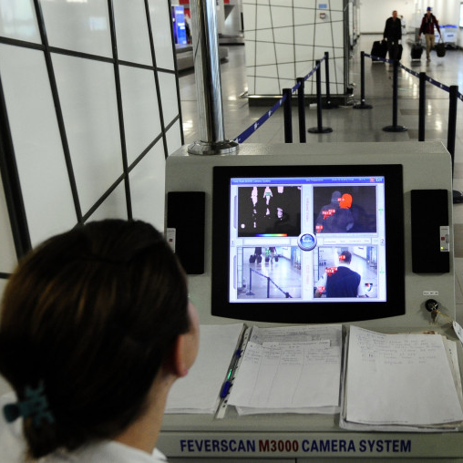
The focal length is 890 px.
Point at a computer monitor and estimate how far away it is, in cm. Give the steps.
Position in the image: (308, 242)
Edge pixels: (213, 244), (403, 242)
Span in pixels = √((403 - 213)² + (244 - 242)²) = 190 px
Physical span ≈ 40.3 cm
Distance from the camera = focal length × physical span / span in pixels = 890 × 40.3 / 190 = 188.8 cm
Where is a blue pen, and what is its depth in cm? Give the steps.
Position in the image: (230, 375)
Edge pixels: (222, 397), (239, 349)
Span in pixels = √((239 - 222)² + (397 - 349)²) = 51 px
Physical span ≈ 9.6 cm
Distance from the camera = focal length × physical span / span in pixels = 890 × 9.6 / 51 = 167.5 cm
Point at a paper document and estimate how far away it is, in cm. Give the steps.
Position in the image: (399, 380)
Edge pixels: (347, 363), (459, 400)
Span in pixels = √((459 - 347)² + (400 - 363)²) = 118 px
Physical span ≈ 22.0 cm
Distance from the camera = focal length × physical span / span in pixels = 890 × 22.0 / 118 = 165.9 cm
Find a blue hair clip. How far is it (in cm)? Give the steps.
Position in the image: (30, 406)
Edge pixels: (3, 414), (47, 403)
Span in pixels = √((47 - 3)² + (414 - 403)²) = 45 px
Physical span ≈ 5.9 cm
Distance from the camera = focal length × physical span / span in pixels = 890 × 5.9 / 45 = 116.7 cm
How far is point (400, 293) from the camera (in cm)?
186.8
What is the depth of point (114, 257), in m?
1.17
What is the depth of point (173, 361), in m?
1.26
